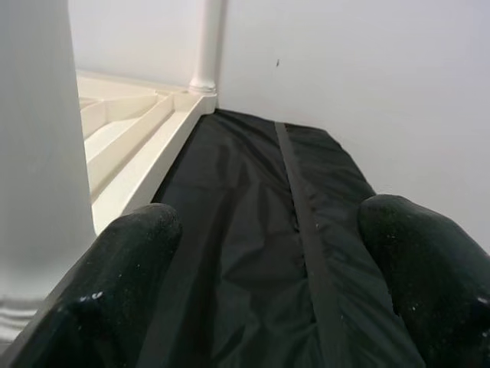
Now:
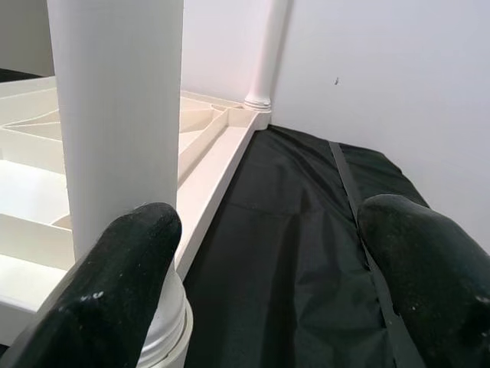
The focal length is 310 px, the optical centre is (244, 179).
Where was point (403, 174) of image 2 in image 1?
[342, 148]
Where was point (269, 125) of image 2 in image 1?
[216, 109]
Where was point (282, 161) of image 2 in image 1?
[226, 142]
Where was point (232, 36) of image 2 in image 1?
[170, 20]
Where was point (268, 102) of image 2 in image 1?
[212, 86]
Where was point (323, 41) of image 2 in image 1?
[260, 23]
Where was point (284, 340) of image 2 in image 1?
[209, 294]
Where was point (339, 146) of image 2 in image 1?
[284, 125]
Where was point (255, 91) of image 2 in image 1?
[199, 76]
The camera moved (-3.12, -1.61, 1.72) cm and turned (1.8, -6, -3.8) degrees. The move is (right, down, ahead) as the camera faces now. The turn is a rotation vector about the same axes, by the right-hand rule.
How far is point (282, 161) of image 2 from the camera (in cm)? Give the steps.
Match in image 1: (226, 142)
Lens distortion: small
Without the rotation = (226, 142) rotated by (-1.8, 6, 3.8) degrees = (261, 152)
Shift in x = 261 - 282 = -21 px
Pixels from centre = 261 - 244 = 17 px
Depth = (focal length * move right - pixels from centre * move ahead) / shift = (310 * (-3.12) - 17 * 1.72) / (-21) = (-967.2 - 29.24) / (-21) = -996.44 / (-21) = 47.4 cm
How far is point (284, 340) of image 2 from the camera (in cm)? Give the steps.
Match in image 1: (209, 294)
Lens distortion: small
Without the rotation = (209, 294) rotated by (-1.8, 6, 3.8) degrees = (233, 303)
Shift in x = 233 - 284 = -51 px
Pixels from centre = 233 - 244 = -11 px
Depth = (focal length * move right - pixels from centre * move ahead) / shift = (310 * (-3.12) - (-11) * 1.72) / (-51) = (-967.2 - (-18.92)) / (-51) = -948.28 / (-51) = 18.6 cm
